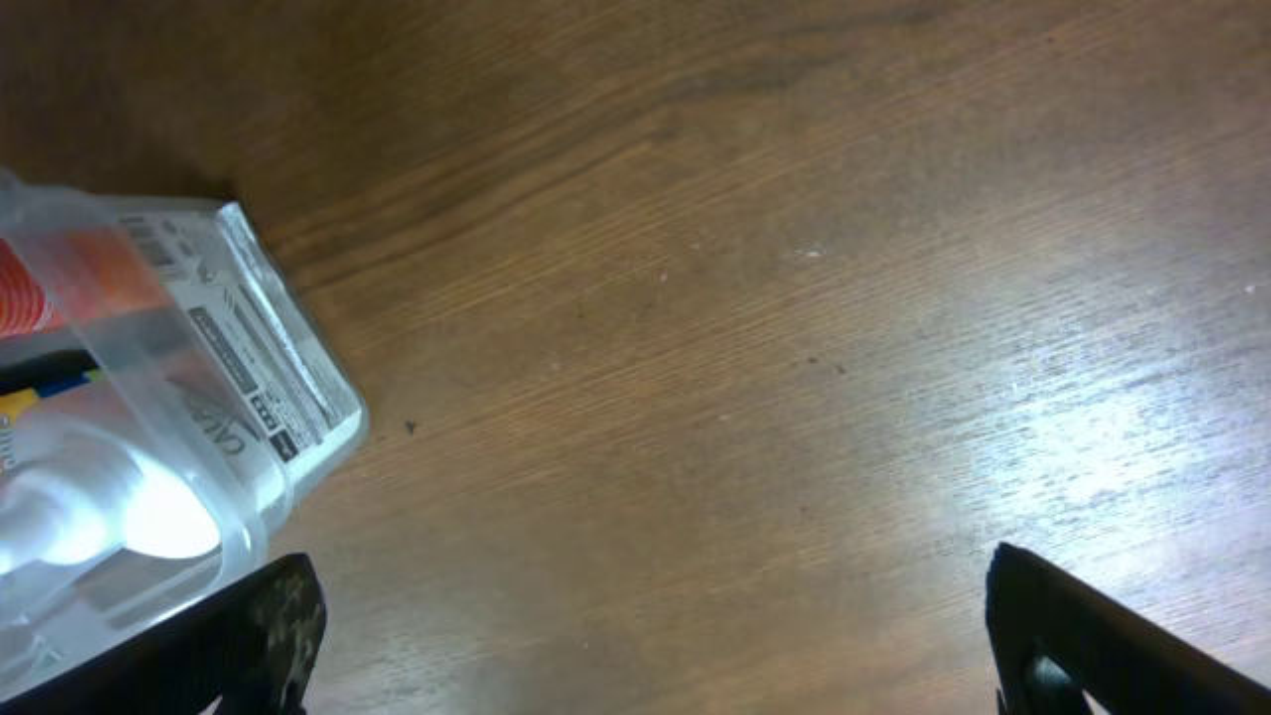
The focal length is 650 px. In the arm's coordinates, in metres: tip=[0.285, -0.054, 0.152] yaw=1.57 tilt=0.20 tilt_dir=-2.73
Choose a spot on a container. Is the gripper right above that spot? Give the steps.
Container: pixel (173, 455)
Where the gripper would land: (665, 343)
Gap right in the picture: about -0.127 m
Gap up in the picture: about -0.011 m
Picture right, in the arm's axes = (cos(yaw), sin(yaw)) = (cos(1.57), sin(1.57)) = (0.001, 1.000)
Picture up, in the arm's axes = (-sin(yaw), cos(yaw)) = (-1.000, 0.001)
Move = gap right * picture right + gap up * picture up = -0.127 * (0.001, 1.000) + (-0.011) * (-1.000, 0.001) = (0.011, -0.127) m
New position = tip + move = (0.285, -0.054) + (0.011, -0.127) = (0.296, -0.181) m
Length of the move = sqrt(0.011^2 + (-0.127)^2) = 0.127 m
Lined up (within 0.02 m)? 0.127 >= 0.02, so no
